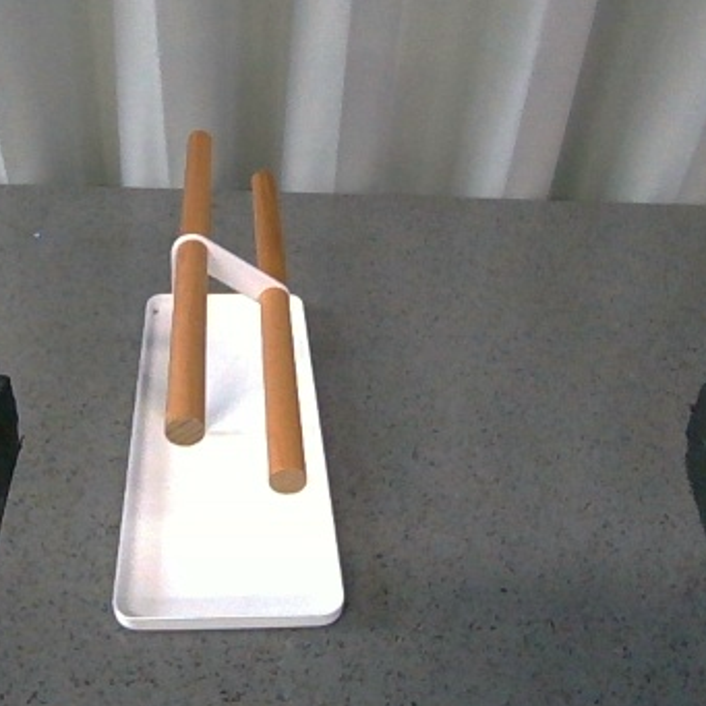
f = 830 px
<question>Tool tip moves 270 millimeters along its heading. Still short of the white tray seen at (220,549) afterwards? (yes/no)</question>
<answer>no</answer>
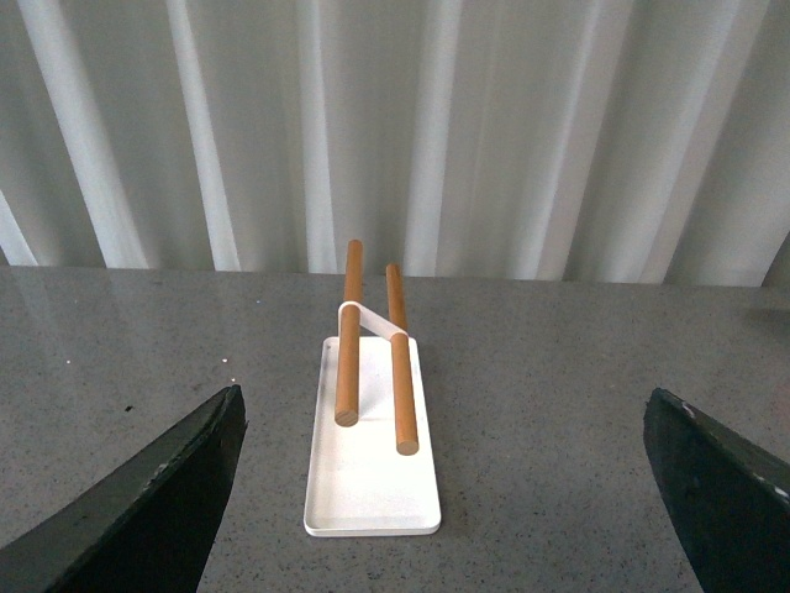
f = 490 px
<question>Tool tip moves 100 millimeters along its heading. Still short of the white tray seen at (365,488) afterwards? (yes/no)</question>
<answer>yes</answer>
